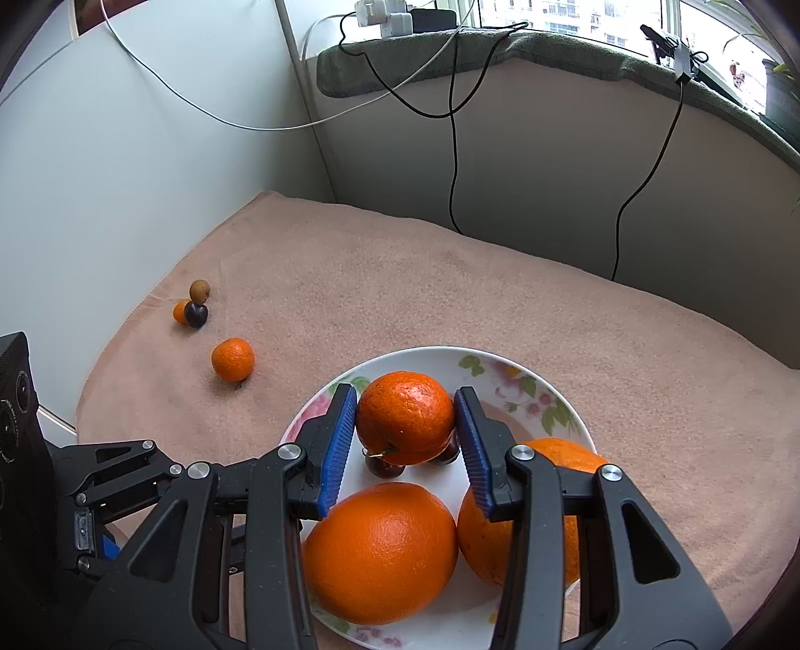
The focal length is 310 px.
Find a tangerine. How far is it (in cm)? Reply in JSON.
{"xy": [406, 414], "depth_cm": 10.5}
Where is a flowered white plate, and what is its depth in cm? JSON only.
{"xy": [529, 405], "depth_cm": 15.7}
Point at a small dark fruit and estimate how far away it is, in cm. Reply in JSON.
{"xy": [195, 314], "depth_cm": 26.5}
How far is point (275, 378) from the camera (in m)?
0.223
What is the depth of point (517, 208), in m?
0.364
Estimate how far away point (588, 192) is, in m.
0.291
